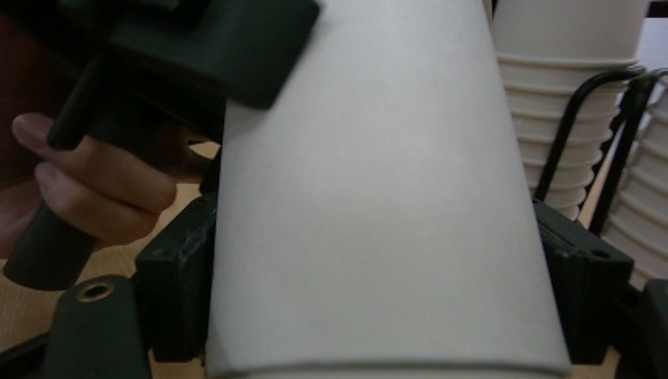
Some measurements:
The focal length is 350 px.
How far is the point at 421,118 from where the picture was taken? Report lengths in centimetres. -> I'd say 6.2 cm.
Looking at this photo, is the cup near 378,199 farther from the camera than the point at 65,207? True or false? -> false
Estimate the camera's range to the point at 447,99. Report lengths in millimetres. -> About 65 mm from the camera.
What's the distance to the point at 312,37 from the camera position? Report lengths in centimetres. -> It's roughly 7.1 cm from the lens.
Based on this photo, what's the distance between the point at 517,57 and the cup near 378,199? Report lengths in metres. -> My estimate is 0.192 m.
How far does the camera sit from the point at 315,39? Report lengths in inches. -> The camera is 2.8 in from the point at 315,39.
